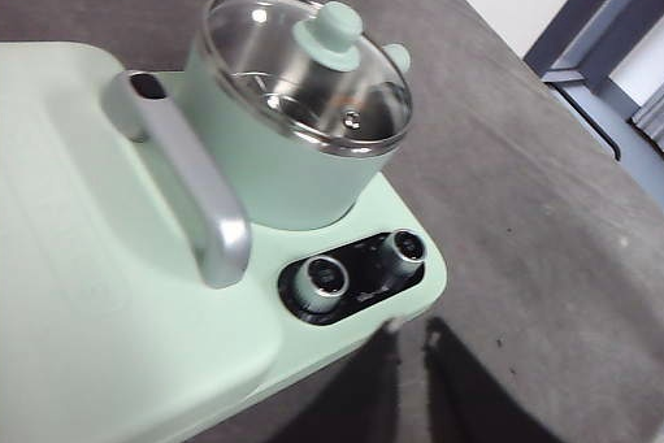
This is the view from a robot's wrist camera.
[request] Please report the distance between the lens and the lid. Round it. Answer in a sentence.
[reply] Along the camera's viewing axis, the lid is 0.42 metres out.
[request] Aligning with the lid. Lateral correction? Vertical correction? Round it. Answer in a sentence.
[reply] Centering the claw on the lid means moving it 0.09 metres left and 0.02 metres up.
